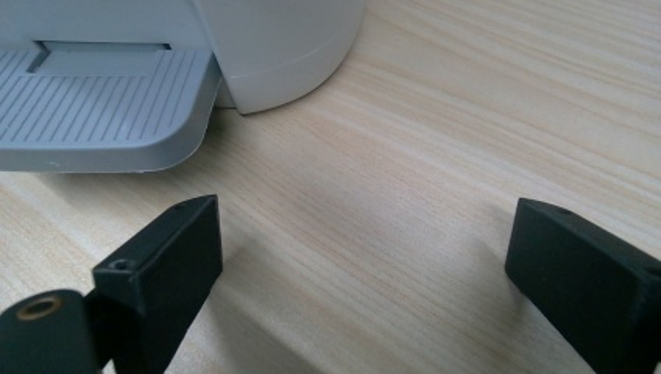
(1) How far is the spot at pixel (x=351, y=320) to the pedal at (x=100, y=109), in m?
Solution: A string stretched from the spot at pixel (x=351, y=320) to the pedal at (x=100, y=109) would measure 0.089 meters.
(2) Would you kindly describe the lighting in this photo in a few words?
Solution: Soft light with faint shadows
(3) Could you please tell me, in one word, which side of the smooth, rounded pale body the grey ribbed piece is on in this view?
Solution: Left
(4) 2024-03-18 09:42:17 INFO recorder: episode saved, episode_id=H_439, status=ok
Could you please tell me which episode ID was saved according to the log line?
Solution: H_439
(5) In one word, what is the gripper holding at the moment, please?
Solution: Nothing
